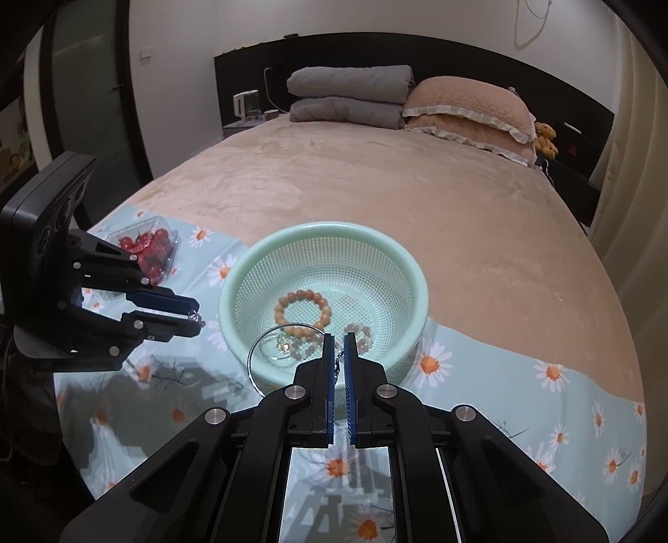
1. Which one's nearer, the surface at [116, 331] or the surface at [435, 145]?
1) the surface at [116, 331]
2) the surface at [435, 145]
1
2. Which is closer to the camera if you compare the surface at [387, 434] and the surface at [337, 270]?
1) the surface at [337, 270]
2) the surface at [387, 434]
2
3. Please report the distance between the lens and the surface at [394, 271].
1) 43.6 centimeters
2) 65.5 centimeters
3) 98.2 centimeters
4) 29.1 centimeters
4
4. Give the depth of the surface at [342, 451] relative to the camera.
1) 29.4 centimeters
2) 42.3 centimeters
3) 20.5 centimeters
4) 60.7 centimeters
3
5. Depth of the surface at [303, 476] from the viewer?
1) 61.9 centimeters
2) 112.8 centimeters
3) 18.6 centimeters
4) 33.9 centimeters
3
